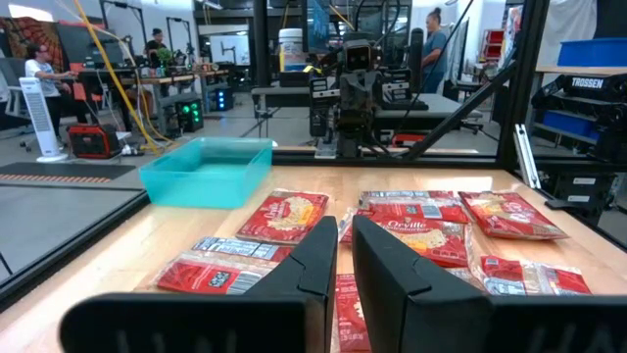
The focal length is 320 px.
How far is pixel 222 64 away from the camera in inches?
194.63

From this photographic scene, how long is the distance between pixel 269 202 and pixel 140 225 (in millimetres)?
204

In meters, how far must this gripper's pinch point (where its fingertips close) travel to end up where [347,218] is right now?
0.397

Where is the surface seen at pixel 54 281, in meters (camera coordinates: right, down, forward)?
(-0.306, 0.119, 0.366)

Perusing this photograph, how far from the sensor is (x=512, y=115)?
68.5 centimetres

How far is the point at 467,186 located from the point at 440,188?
6.0 cm

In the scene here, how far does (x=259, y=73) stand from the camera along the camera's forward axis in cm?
111.7

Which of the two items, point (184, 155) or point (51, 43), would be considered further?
point (51, 43)

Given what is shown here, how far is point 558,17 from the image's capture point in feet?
11.885

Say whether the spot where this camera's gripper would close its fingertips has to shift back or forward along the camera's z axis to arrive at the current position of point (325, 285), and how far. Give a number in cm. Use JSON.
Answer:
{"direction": "back", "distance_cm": 4.7}

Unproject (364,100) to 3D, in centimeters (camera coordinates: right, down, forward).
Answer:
(8.2, -13.3, 53.5)

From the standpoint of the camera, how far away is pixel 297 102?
1.099 meters

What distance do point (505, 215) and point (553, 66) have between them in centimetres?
345.6

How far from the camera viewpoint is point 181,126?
461.7cm

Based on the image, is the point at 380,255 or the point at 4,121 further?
the point at 4,121

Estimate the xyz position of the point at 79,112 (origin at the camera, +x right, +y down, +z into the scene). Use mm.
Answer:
(-2794, -795, 3710)

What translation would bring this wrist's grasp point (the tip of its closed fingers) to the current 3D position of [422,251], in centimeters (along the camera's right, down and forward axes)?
(12.2, 7.0, 28.4)

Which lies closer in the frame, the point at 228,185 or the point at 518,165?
the point at 228,185

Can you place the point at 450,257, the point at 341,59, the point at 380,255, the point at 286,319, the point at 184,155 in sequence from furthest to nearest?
the point at 184,155 → the point at 341,59 → the point at 450,257 → the point at 380,255 → the point at 286,319

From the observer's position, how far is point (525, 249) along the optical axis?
417 millimetres

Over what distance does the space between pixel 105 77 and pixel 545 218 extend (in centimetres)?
456.8

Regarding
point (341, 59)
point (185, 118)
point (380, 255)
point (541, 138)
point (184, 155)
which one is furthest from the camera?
point (185, 118)

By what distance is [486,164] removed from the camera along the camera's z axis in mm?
731

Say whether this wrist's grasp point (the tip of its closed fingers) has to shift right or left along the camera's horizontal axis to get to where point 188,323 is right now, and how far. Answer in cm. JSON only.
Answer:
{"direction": "left", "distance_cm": 2.4}

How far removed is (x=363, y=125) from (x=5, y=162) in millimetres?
4429

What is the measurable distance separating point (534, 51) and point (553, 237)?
41.6 centimetres

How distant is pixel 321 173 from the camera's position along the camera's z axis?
2.338 feet
